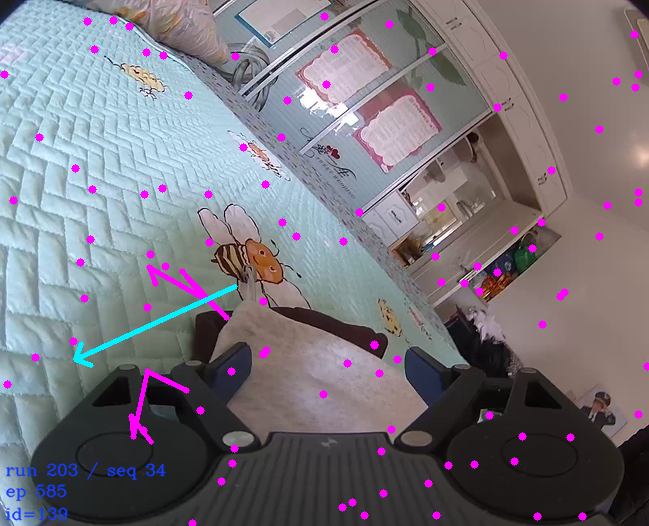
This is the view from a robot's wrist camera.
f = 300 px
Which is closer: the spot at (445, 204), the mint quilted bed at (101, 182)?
Closer: the mint quilted bed at (101, 182)
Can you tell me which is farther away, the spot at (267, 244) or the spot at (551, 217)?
The farther one is the spot at (551, 217).
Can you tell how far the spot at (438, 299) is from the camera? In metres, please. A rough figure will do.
Depth: 2.8 metres.
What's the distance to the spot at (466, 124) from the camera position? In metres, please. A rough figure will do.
2.2 metres from the camera.
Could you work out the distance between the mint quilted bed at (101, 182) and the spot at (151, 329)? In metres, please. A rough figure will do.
It comes to 0.1 metres.
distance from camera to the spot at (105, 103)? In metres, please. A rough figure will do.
About 0.2 metres from the camera.
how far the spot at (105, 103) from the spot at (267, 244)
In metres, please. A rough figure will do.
It comes to 0.2 metres.
